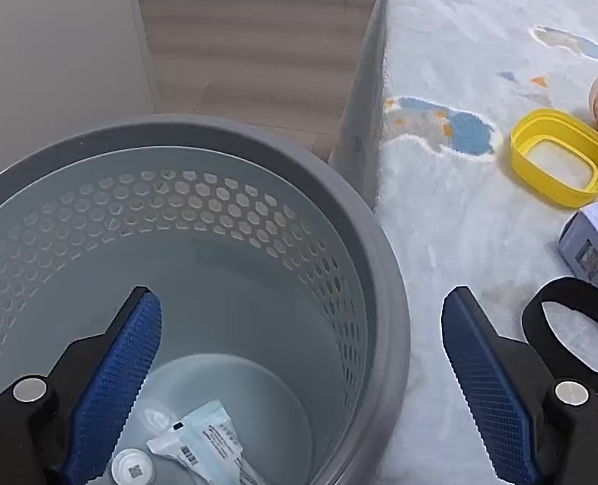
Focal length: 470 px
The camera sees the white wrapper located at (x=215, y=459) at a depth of 13.8 in.
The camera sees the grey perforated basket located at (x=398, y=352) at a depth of 6.9 in.
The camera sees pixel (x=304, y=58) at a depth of 46.8 in.
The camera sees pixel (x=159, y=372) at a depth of 17.0 in.
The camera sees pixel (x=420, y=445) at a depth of 6.7 in.
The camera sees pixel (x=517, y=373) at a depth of 3.2 in.
